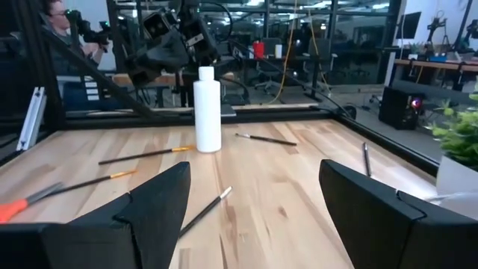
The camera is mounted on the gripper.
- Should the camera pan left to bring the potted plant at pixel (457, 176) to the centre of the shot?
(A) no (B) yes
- (A) no
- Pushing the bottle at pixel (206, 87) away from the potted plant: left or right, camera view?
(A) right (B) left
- (B) left
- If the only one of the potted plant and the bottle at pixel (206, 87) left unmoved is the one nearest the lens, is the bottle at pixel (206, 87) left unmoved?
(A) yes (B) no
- (B) no
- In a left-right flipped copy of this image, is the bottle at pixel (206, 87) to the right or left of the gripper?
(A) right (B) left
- (A) right
